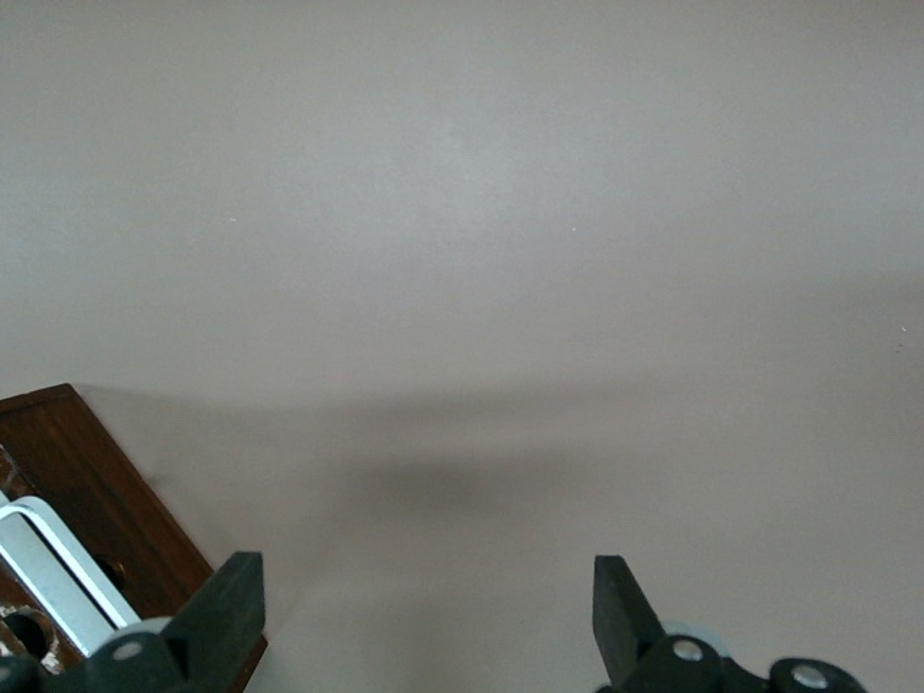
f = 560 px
Distance from the fingertips to the silver bar handle near (x=49, y=558): 423 millimeters.
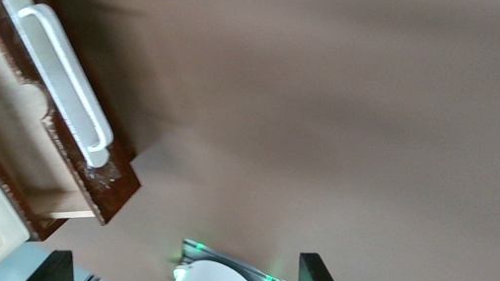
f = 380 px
Distance from the fingertips to the silver bar handle: 310 millimeters.
